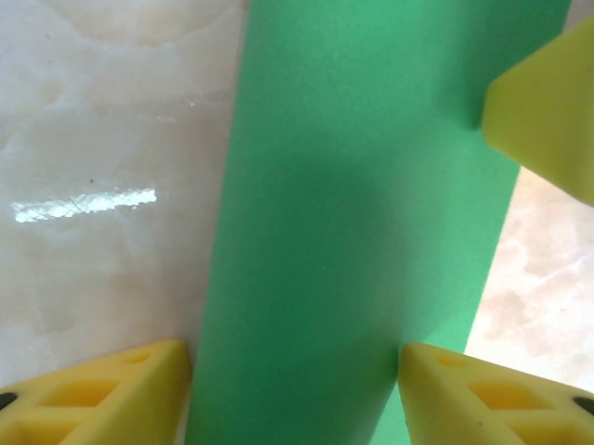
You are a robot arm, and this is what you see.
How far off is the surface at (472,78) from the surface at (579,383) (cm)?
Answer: Approximately 11 cm.
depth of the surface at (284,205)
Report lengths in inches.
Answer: Approximately 3 in.
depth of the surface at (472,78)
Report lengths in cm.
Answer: Approximately 9 cm.
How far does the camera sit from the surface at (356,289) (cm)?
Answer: Approximately 10 cm.
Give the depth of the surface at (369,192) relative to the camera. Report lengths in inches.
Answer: Approximately 4 in.
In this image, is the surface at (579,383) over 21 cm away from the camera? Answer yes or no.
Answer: No.
